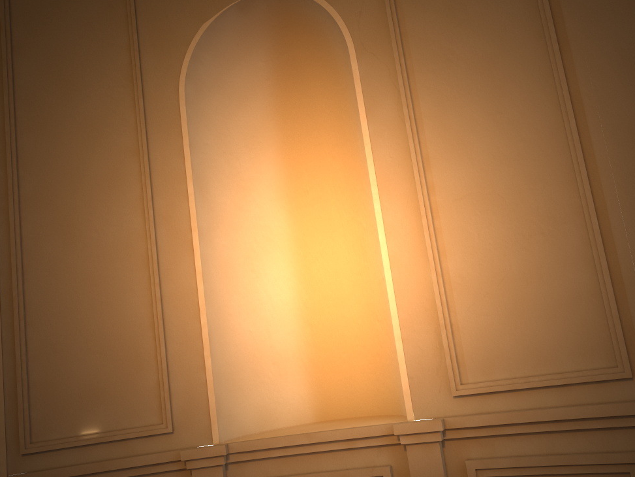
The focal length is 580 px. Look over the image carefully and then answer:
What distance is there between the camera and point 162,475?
2.70 meters

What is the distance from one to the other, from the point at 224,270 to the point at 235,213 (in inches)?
13.7

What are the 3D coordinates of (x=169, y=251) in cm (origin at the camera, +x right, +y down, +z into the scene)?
(-74, 7, 294)

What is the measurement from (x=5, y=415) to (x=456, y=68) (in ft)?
8.63

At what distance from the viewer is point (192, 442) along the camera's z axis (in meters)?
2.72

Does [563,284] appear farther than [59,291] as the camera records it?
No

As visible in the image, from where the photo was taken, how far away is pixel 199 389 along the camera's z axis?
2.77 metres

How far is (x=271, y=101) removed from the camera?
3.48 m

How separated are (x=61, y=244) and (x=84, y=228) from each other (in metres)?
0.14

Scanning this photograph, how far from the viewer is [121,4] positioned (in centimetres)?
326

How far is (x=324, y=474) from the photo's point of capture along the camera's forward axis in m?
2.56

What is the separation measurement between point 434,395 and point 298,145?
166 centimetres

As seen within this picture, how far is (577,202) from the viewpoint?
89.4 inches

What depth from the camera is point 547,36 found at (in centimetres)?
240

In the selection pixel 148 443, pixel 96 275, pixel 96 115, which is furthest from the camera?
pixel 96 115

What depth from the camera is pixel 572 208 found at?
7.48 ft

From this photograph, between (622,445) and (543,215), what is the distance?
92cm

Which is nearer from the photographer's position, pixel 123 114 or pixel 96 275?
pixel 96 275

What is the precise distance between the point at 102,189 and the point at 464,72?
1873mm

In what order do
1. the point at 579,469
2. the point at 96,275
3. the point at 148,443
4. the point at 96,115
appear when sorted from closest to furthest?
1. the point at 579,469
2. the point at 148,443
3. the point at 96,275
4. the point at 96,115

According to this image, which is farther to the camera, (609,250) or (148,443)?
(148,443)

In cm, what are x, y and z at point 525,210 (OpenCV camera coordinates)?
(86, -12, 239)

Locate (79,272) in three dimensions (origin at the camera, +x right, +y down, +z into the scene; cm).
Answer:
(-118, 17, 292)
